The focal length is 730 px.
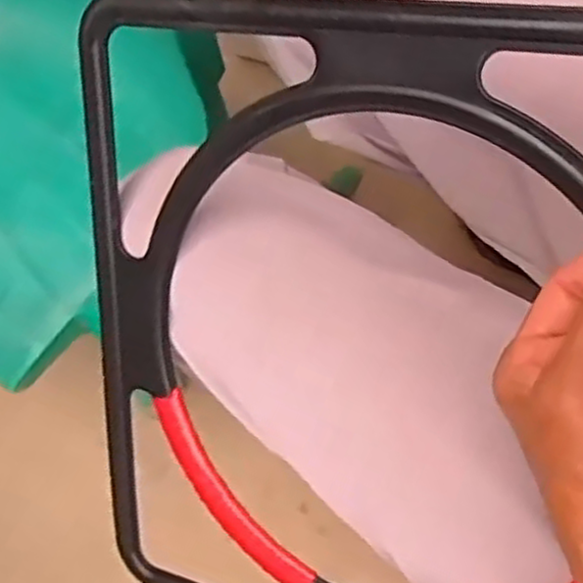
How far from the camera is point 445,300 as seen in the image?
383mm

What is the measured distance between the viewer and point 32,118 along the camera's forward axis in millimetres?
618

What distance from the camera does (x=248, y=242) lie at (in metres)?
0.370

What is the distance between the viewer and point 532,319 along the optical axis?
275 mm

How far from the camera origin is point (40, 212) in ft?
1.975

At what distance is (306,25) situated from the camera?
0.994ft

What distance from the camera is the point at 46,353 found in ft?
1.909

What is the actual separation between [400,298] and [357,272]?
0.085 ft

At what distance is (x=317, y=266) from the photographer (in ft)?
1.223

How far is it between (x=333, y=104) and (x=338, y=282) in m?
0.098

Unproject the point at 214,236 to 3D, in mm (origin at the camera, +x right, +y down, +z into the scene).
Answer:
(-34, -28, 374)

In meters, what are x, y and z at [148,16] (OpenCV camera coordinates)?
(-0.061, -0.126, 0.344)

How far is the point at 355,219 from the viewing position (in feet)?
1.345

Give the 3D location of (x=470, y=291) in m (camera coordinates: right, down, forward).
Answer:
(0.103, -0.001, 0.400)
